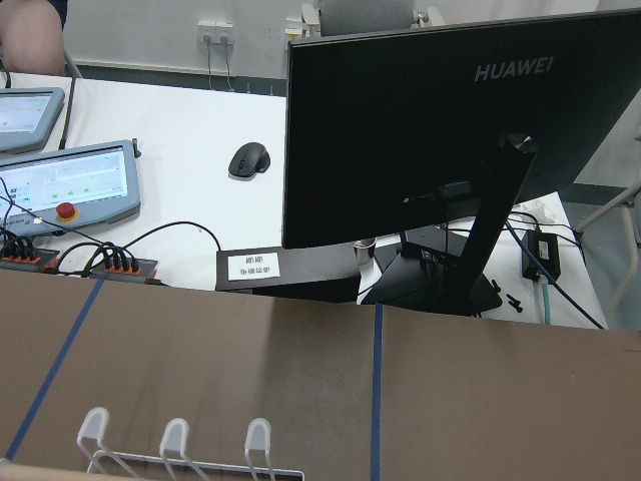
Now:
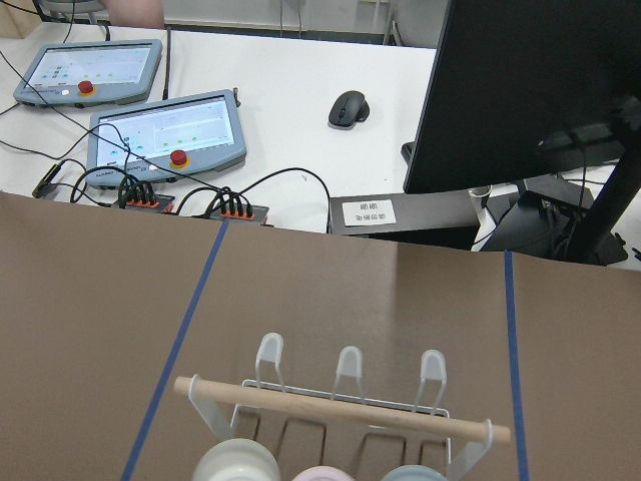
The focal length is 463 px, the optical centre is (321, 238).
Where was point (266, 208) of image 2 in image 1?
[155, 262]
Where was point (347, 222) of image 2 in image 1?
[230, 277]
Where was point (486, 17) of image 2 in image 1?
[324, 92]
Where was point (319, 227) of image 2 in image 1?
[209, 280]
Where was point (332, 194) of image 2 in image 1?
[221, 247]
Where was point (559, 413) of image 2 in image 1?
[415, 468]
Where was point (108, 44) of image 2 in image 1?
[6, 92]
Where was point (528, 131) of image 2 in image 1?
[390, 191]
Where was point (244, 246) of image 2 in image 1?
[117, 305]
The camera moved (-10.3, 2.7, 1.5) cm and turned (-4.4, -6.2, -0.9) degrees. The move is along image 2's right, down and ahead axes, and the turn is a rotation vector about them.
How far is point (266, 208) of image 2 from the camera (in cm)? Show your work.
Same point in image 1: (155, 262)
Lens distortion: small
Without the rotation = (155, 262) rotated by (4.4, 6.2, 0.9) degrees = (210, 224)
Disparity in x = 210 - 266 = -56 px
Pixels from centre = 210 - 321 = -111 px
Depth = (focal length * move right - pixels from centre * move ahead) / disparity = (463 * (-10.3) - (-111) * 1.5) / (-56) = (-4768.9 - (-166.5)) / (-56) = -4602.4 / (-56) = 82.2 cm
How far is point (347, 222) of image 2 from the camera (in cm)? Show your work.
Same point in image 1: (230, 277)
Lens distortion: small
Without the rotation = (230, 277) rotated by (4.4, 6.2, 0.9) degrees = (281, 240)
Disparity in x = 281 - 347 = -66 px
Pixels from centre = 281 - 321 = -40 px
Depth = (focal length * move right - pixels from centre * move ahead) / disparity = (463 * (-10.3) - (-40) * 1.5) / (-66) = (-4768.9 - (-60)) / (-66) = -4708.9 / (-66) = 71.3 cm
